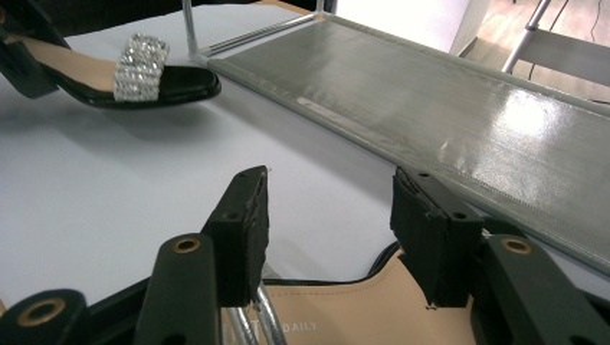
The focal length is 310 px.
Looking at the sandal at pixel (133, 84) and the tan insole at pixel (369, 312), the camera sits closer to the tan insole.
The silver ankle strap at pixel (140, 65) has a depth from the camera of 25 cm.
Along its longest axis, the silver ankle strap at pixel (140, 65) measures 6 cm.
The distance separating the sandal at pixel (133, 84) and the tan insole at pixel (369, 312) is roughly 24 cm.
